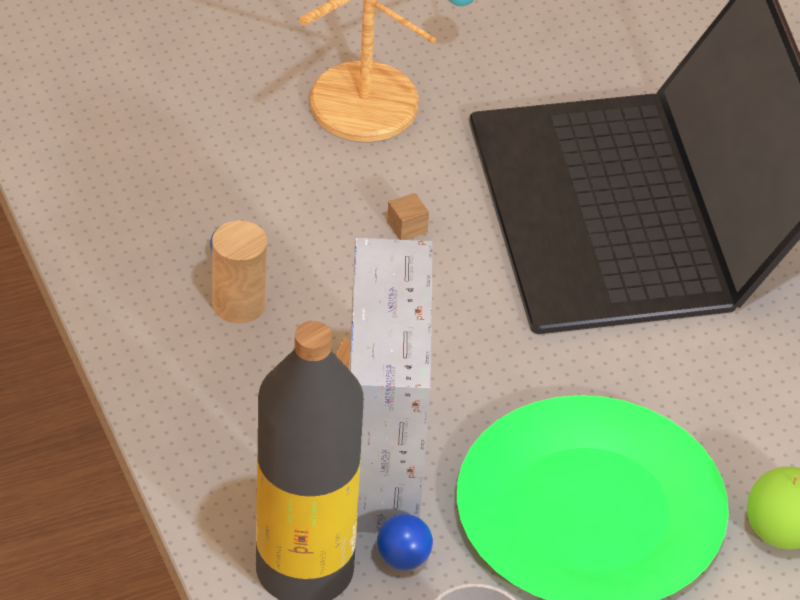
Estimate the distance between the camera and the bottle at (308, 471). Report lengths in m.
approx. 2.41 m
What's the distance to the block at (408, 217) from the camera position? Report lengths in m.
approx. 2.83 m
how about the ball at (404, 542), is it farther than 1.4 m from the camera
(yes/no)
yes
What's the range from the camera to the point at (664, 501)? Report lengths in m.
approx. 2.64 m
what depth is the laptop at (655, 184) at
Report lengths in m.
approx. 2.90 m
